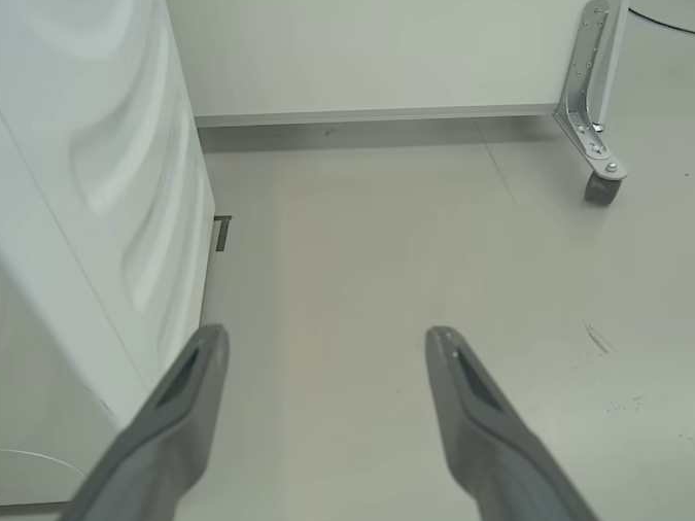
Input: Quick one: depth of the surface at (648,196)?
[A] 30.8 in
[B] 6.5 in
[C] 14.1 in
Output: A
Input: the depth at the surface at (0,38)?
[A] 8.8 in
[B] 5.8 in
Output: A
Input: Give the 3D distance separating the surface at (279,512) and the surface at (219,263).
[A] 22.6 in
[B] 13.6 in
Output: B
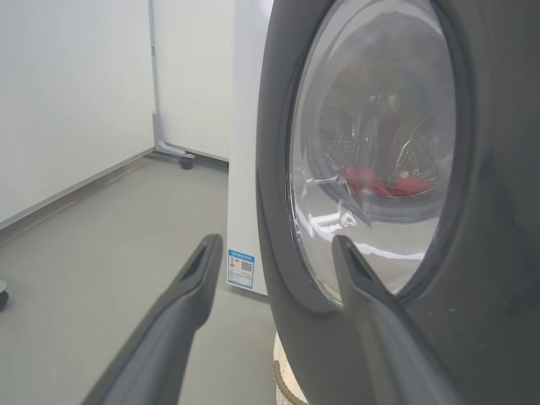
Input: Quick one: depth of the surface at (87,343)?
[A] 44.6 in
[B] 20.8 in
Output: B
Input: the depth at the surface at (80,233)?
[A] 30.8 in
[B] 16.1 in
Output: A
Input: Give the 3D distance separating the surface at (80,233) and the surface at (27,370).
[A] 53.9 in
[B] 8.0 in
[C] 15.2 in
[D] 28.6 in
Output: C
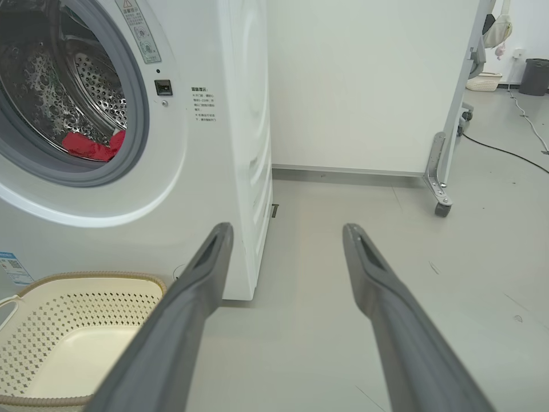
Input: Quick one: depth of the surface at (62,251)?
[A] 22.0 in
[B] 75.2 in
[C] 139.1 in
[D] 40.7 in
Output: A
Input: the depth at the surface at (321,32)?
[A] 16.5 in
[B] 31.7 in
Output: B
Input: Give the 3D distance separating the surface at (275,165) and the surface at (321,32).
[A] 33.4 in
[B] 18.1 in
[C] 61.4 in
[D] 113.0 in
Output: B
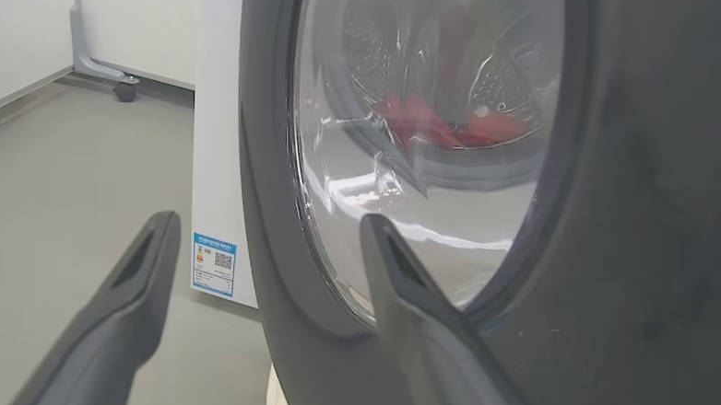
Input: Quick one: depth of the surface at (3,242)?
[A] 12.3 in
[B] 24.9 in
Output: B
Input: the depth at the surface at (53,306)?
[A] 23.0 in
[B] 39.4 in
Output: A
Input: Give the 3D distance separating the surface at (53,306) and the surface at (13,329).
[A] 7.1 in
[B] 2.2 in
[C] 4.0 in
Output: B
